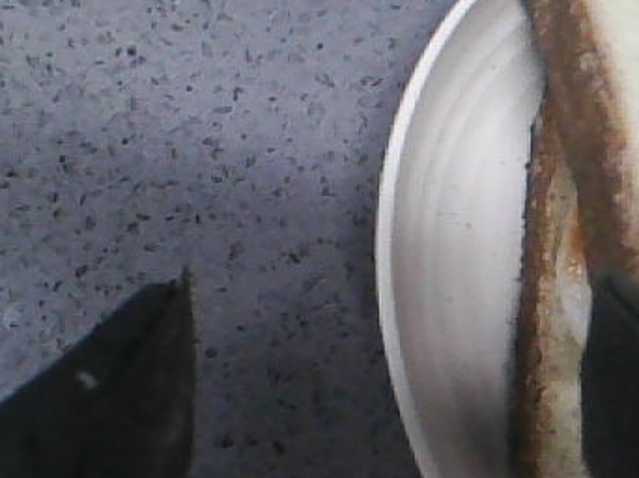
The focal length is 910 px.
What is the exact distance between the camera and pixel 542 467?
19.5 centimetres

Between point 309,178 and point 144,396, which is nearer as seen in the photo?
point 144,396

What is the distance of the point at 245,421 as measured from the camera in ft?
0.655

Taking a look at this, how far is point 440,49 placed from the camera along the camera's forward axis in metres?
0.196

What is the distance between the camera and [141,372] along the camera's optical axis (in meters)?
0.097

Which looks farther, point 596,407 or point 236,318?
point 236,318

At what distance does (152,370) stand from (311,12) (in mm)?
139

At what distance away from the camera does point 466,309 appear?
0.213 meters

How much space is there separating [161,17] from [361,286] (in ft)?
0.255

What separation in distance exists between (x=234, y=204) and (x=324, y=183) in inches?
0.84

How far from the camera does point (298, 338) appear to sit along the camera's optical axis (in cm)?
20.5

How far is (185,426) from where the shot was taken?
113 mm

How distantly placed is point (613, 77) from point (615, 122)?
0.036 feet

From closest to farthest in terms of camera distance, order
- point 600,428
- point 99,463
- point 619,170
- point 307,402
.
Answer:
point 99,463 → point 600,428 → point 619,170 → point 307,402

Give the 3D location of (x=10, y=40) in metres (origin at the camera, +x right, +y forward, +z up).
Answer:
(-0.068, 0.205, 0.044)

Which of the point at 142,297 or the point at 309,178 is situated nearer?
the point at 142,297

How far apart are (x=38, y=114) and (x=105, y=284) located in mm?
40

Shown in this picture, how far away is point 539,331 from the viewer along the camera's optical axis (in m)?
0.203

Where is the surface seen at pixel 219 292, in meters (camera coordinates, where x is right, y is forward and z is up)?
(-0.021, 0.204, -0.011)

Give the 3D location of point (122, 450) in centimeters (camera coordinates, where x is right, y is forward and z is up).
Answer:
(-1.9, 9.4, -2.0)

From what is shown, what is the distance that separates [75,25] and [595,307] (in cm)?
14.3

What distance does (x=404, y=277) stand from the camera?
0.638 feet

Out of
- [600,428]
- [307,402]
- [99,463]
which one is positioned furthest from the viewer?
[307,402]
